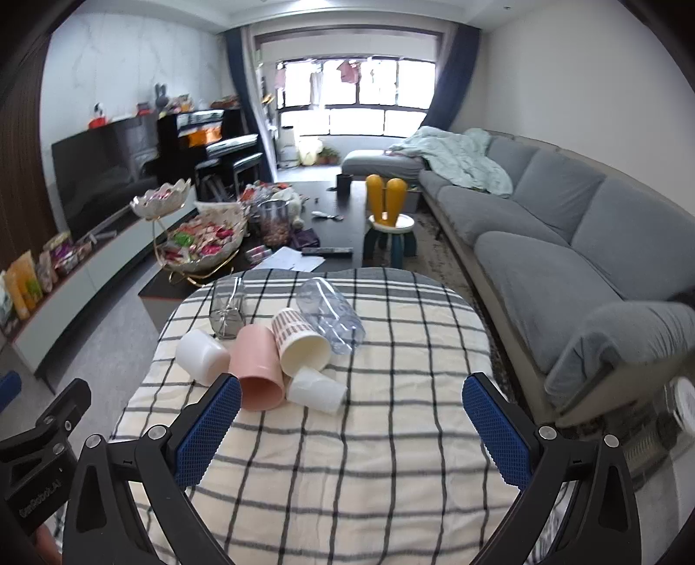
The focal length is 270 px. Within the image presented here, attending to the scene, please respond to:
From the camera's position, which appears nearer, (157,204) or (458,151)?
(157,204)

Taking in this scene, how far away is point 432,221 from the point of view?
6.894ft

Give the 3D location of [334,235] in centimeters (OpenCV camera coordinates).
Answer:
(-6.0, -22.5, 92.6)

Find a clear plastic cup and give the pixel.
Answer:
(332,315)

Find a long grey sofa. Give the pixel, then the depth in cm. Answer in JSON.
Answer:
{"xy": [543, 226], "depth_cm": 115.8}

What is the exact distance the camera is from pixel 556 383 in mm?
478

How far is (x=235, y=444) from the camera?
0.272 meters

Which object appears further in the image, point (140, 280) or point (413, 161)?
point (413, 161)

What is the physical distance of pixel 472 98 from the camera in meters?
2.291

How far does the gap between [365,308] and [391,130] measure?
14.978 feet

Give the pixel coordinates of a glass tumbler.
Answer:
[228,311]

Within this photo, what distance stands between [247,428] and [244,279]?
341mm

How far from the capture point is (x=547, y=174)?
3.965 feet

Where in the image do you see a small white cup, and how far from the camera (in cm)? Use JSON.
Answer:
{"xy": [315, 391], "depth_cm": 29.9}

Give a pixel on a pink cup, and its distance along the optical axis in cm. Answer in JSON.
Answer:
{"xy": [256, 367], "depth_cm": 28.8}

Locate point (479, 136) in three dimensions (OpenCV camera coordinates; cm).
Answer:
(124.8, -157.9, 203.4)

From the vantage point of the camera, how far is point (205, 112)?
76.34 inches

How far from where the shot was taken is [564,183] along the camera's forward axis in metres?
1.067

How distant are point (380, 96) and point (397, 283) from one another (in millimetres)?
4480

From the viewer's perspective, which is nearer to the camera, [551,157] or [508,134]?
[551,157]

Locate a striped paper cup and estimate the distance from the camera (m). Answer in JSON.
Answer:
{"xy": [302, 341], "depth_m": 0.331}

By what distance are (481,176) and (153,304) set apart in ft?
6.796

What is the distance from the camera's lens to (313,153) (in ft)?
13.629
